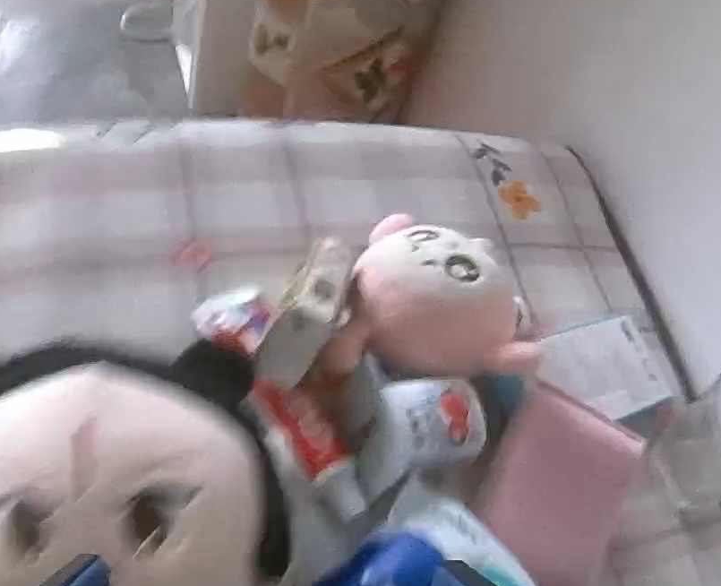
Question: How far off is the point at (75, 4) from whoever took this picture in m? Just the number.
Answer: 1.204

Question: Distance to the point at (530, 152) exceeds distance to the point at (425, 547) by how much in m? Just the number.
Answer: 0.244

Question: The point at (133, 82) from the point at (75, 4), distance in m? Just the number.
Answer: 0.312

